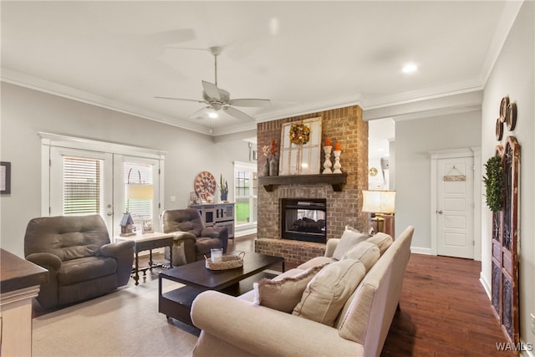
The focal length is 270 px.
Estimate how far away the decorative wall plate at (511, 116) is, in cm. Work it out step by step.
Edge pixels: (511, 102), (511, 131)
Physical size ~ 24.9 cm
Size in the image = 131 - 102 = 29 px
Distance = focal length * physical size / size in the image = 270 * 24.9 / 29 = 231.8 cm
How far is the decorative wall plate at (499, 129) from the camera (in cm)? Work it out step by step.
Edge pixels: (499, 118), (499, 141)
Physical size ~ 22.5 cm
Size in the image = 141 - 118 = 23 px
Distance = focal length * physical size / size in the image = 270 * 22.5 / 23 = 264.1 cm
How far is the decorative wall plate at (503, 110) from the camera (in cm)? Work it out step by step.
Edge pixels: (506, 96), (501, 122)
Physical size ~ 24.8 cm
Size in the image = sqrt((506 - 501)**2 + (122 - 96)**2) = 26 px
Distance = focal length * physical size / size in the image = 270 * 24.8 / 26 = 257.5 cm
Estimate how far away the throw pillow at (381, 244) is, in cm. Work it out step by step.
Edge pixels: (372, 235), (386, 250)
Physical size ~ 18.9 cm
Size in the image = sqrt((386 - 372)**2 + (250 - 235)**2) = 21 px
Distance = focal length * physical size / size in the image = 270 * 18.9 / 21 = 243.0 cm
